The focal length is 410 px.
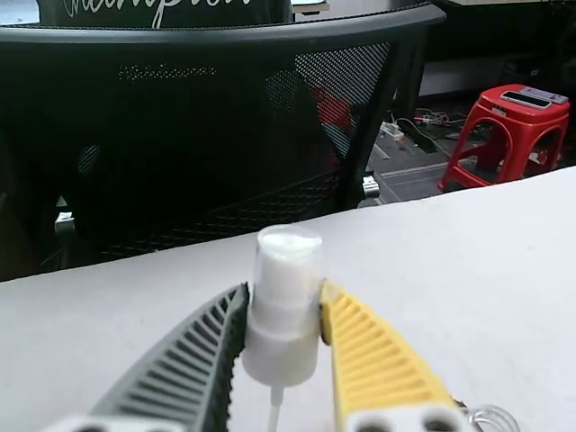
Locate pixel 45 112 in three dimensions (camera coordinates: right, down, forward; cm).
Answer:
(-25.1, -10.7, 42.0)

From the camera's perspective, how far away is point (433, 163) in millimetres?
1812

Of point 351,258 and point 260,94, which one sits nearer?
point 351,258

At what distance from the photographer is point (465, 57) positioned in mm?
2058

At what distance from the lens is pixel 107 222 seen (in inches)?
22.49

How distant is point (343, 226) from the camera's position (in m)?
0.422

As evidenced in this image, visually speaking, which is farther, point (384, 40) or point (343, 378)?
point (384, 40)

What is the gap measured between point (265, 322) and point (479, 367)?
0.245 metres

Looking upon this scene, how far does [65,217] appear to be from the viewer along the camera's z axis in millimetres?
627

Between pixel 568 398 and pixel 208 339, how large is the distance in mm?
295

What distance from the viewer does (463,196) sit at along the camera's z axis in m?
0.461

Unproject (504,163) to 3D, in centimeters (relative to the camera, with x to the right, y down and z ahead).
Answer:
(78.2, -18.9, 147.7)

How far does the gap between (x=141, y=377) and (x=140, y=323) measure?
26.6cm

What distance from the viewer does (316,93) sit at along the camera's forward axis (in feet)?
1.578

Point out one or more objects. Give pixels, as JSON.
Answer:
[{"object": "black mesh chair", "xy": [207, 116]}]

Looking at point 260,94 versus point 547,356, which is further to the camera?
point 260,94

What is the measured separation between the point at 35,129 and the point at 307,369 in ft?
1.467

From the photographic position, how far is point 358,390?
88 mm
